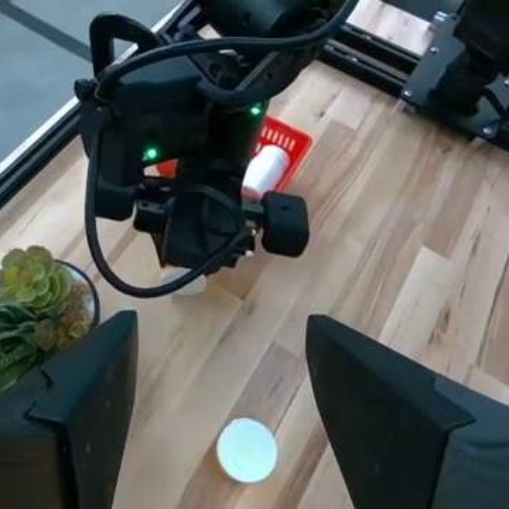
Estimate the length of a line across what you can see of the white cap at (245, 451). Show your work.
Actual size: about 4.5 cm
Endpoints: (217, 451), (276, 451)
Size in pixels = 276 - 217 = 59 px
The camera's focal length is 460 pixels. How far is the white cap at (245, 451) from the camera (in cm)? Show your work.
Distance from the camera = focal length * actual size / size in pixels = 460 * 4.5 / 59 = 35.1 cm
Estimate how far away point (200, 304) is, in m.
0.463
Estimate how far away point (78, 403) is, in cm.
6.6
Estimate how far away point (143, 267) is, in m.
0.477
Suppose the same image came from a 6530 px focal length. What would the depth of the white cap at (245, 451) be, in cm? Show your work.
Distance from the camera = focal length * actual size / size in pixels = 6530 * 4.5 / 59 = 498.1 cm
